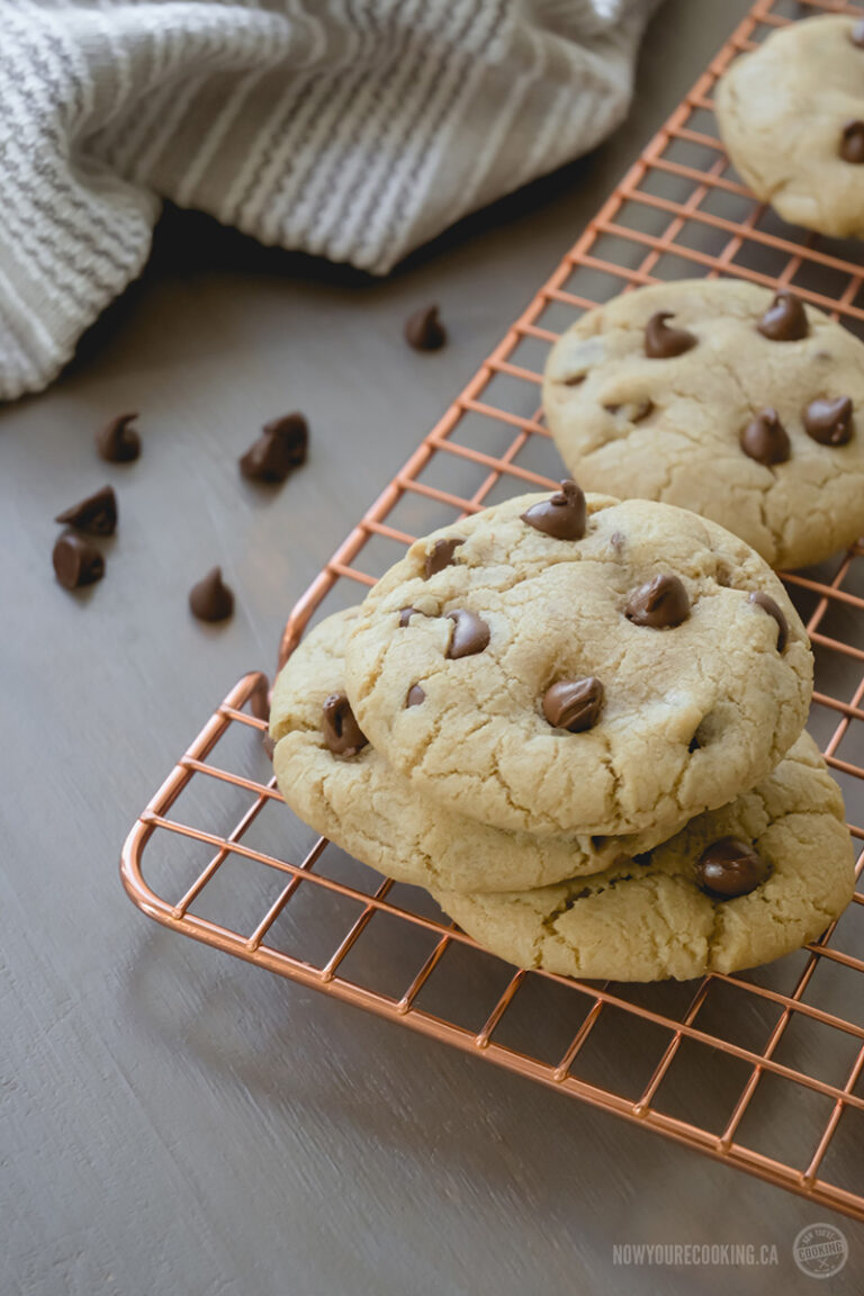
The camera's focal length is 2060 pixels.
From the camera, how far is the cookie on cooling rack seen at x=579, y=665, in millimetres?

The cookie on cooling rack seen at x=579, y=665 has a depth from the camera of 371 millimetres.

For a 60 millimetres opening, is the cookie on cooling rack seen at x=579, y=665 narrow enough? Return a boolean.

False

